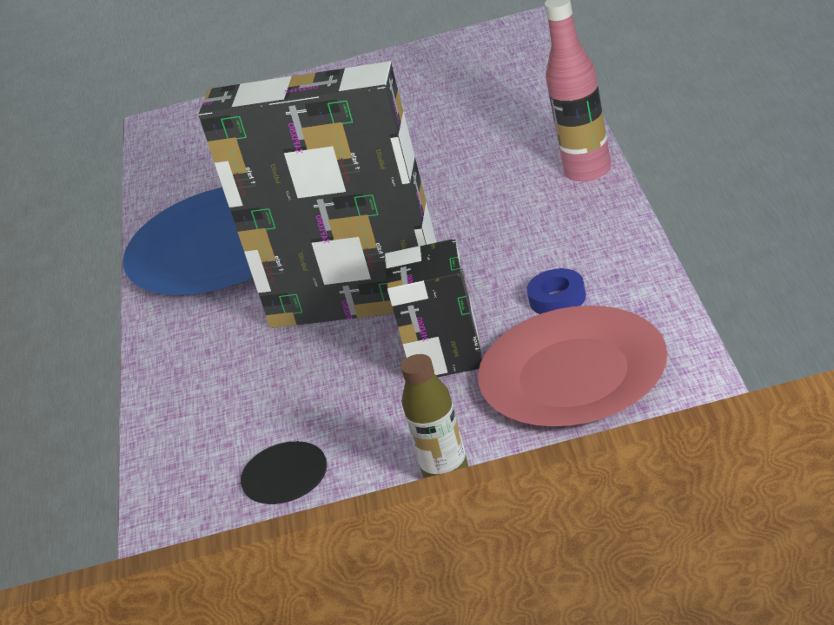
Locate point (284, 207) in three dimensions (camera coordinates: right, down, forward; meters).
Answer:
(-0.146, -0.116, 1.778)

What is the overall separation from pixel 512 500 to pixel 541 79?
119.0 centimetres

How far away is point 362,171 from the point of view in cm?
174.0

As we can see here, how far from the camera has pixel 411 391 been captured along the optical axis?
1.54 m

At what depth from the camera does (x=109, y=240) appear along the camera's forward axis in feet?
11.21

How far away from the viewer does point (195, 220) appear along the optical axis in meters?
2.11

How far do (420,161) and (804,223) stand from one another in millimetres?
1065

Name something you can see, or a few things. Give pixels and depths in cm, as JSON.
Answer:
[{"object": "bottle", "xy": [574, 99], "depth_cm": 192.6}]

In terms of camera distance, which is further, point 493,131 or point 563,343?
point 493,131

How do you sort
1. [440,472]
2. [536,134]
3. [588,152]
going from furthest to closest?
[536,134]
[588,152]
[440,472]

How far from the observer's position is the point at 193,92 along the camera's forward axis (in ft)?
12.82

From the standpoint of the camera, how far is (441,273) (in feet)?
5.47

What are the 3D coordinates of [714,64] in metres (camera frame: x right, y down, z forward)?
(0.640, -0.533, 3.464)

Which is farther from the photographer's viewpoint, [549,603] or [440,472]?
[440,472]

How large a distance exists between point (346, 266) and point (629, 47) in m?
1.95

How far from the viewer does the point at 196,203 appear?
213.4 cm

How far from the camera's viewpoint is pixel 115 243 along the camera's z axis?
11.160ft

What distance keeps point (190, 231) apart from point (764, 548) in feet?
3.58
